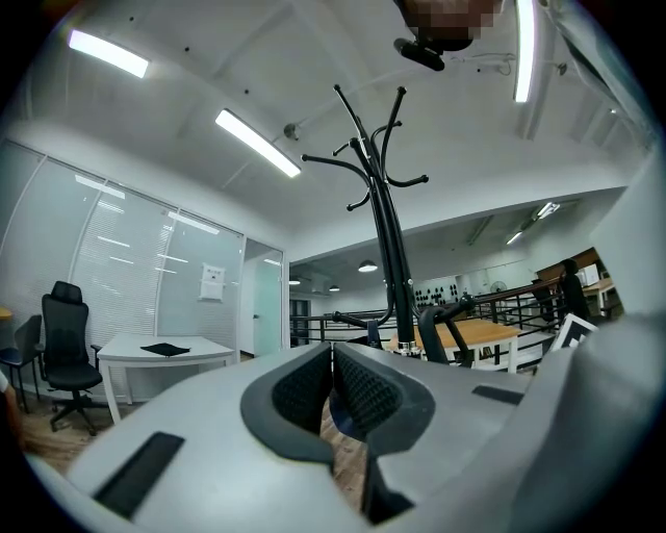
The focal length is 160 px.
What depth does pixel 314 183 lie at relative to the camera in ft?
8.94

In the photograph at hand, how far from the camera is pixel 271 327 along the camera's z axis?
3119 millimetres

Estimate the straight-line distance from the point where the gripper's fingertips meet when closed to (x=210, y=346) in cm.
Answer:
187.3

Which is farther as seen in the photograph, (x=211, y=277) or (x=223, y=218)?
(x=223, y=218)

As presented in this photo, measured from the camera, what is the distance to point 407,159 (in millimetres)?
2330

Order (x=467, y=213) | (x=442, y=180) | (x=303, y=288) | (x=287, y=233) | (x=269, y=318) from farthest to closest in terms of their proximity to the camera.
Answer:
(x=303, y=288), (x=287, y=233), (x=269, y=318), (x=442, y=180), (x=467, y=213)

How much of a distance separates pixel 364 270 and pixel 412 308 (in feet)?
13.83

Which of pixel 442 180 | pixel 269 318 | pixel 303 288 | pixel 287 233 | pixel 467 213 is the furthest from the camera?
pixel 303 288

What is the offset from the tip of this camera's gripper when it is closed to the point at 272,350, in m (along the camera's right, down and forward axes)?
(-1.311, 1.747, 2.915)

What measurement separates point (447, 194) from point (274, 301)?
150.82 inches

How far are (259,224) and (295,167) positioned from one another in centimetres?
152.5

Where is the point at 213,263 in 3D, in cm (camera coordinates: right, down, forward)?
(-180.0, -4.0, 205.2)

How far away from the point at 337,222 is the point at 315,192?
2.405 feet

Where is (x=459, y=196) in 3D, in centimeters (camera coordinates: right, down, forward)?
(203.9, -113.6, 201.3)

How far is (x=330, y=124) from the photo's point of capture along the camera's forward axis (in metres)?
1.92

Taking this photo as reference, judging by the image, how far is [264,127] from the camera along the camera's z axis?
182.4cm

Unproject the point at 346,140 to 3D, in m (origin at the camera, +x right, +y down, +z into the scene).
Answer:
(0.212, -2.058, 2.149)

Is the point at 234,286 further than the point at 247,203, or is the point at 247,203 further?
the point at 247,203

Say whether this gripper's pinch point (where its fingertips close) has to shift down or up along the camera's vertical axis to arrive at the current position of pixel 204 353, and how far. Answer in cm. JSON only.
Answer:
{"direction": "down", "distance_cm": 66.6}

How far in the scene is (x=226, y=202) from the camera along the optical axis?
91.79 inches

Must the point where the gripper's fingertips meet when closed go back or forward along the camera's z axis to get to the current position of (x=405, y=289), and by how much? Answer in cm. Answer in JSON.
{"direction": "forward", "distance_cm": 17.4}

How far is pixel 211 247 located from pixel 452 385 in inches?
109.78

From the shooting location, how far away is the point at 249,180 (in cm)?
236.4

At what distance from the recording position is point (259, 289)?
11.159ft

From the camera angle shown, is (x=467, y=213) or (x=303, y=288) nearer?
(x=467, y=213)

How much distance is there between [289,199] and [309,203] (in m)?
0.41

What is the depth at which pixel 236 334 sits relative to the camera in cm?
215.9
